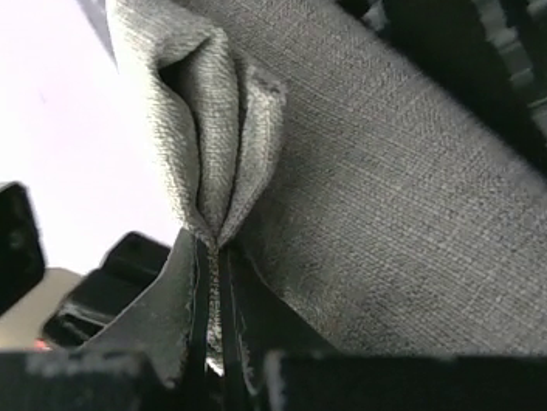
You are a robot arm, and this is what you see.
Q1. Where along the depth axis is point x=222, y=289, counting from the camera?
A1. 0.107 meters

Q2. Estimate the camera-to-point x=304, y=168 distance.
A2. 0.129 meters

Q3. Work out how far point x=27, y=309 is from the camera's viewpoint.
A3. 0.214 meters

